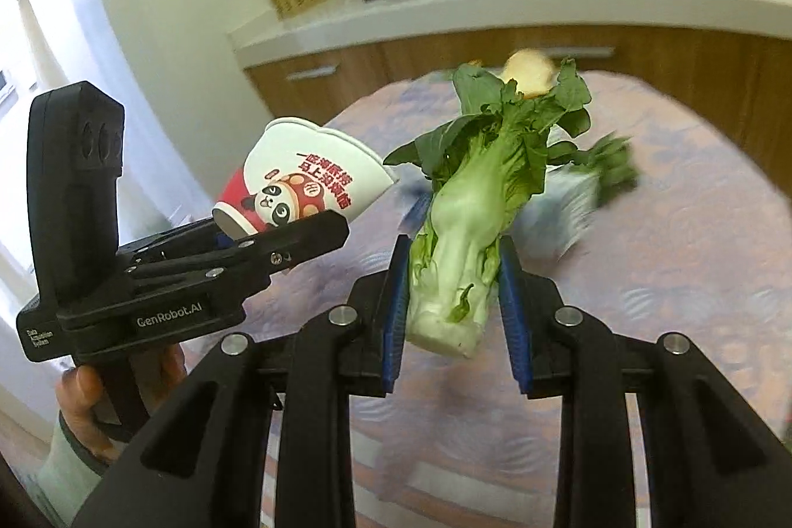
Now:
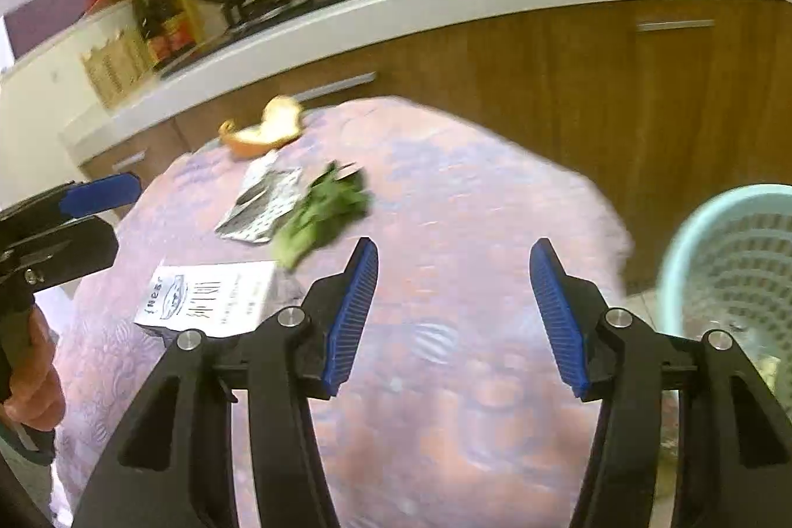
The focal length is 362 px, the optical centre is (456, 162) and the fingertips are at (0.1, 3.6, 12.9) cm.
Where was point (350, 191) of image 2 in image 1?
[626, 163]
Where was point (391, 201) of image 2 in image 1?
[656, 180]
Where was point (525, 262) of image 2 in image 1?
[759, 258]
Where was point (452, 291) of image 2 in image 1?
[709, 268]
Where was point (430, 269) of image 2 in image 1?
[691, 247]
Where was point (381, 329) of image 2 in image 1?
[654, 290]
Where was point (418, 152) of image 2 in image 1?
[674, 141]
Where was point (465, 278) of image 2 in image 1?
[718, 260]
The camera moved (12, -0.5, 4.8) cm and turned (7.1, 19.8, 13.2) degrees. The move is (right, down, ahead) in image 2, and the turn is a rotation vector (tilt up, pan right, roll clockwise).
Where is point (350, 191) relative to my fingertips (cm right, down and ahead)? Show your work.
Same point in image 1: (626, 163)
Lens distortion: too large to triangulate
Depth ≈ 25.5 cm
Right of the camera ≈ -7.7 cm
Down from the camera ≈ 2.1 cm
From the fingertips = (right, down, depth) − fingertips = (-7.7, 2.1, 25.5) − (0.1, 3.6, 12.9) = (-7.8, -1.5, 12.6) cm
Would the fingertips close on that exact spot? no
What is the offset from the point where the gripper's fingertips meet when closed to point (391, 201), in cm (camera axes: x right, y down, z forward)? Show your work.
Same point in image 1: (656, 180)
Lens distortion: too large to triangulate
Depth ≈ 26.5 cm
Right of the camera = (x − centre x) × depth ÷ focal length = (391 − 456) × 26.5 ÷ 362 = -4.8 cm
Down from the camera = (y − centre y) × depth ÷ focal length = (201 − 162) × 26.5 ÷ 362 = 2.9 cm
From the fingertips = (right, down, depth) − fingertips = (-4.8, 2.9, 26.5) − (0.1, 3.6, 12.9) = (-4.9, -0.7, 13.6) cm
Would the fingertips close on that exact spot? no
